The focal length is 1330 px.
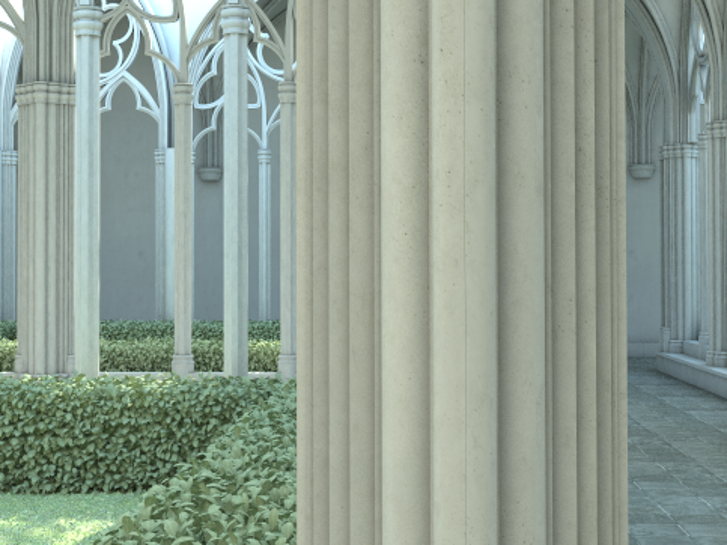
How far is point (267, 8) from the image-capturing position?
27.4 metres

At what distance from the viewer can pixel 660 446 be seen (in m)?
13.7

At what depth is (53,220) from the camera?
1592 cm

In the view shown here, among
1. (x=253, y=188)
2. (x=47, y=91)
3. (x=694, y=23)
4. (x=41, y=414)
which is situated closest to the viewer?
(x=41, y=414)

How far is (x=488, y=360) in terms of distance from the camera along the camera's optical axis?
8.44 ft

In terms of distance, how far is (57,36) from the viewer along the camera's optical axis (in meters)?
16.0

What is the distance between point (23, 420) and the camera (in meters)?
10.4

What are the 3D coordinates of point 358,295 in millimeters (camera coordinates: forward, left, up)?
(2760, 9, -48)

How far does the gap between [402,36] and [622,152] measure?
55 cm

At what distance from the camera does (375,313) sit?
273cm

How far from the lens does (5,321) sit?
79.4ft

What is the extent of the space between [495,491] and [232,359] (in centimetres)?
884

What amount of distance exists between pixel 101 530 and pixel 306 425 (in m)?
6.35

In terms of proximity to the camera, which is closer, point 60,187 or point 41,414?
point 41,414

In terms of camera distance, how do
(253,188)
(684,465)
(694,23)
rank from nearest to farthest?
1. (684,465)
2. (694,23)
3. (253,188)

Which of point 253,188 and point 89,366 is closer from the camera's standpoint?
point 89,366

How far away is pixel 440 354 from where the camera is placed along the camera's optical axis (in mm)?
2577

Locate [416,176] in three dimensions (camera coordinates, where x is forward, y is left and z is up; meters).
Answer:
(2.65, -0.10, 0.19)

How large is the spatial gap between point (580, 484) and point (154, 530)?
225 centimetres

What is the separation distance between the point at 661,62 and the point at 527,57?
2189cm

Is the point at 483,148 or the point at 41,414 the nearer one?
the point at 483,148

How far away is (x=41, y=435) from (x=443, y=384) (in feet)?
27.5

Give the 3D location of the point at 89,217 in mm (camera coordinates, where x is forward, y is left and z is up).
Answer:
(11385, 2341, 470)
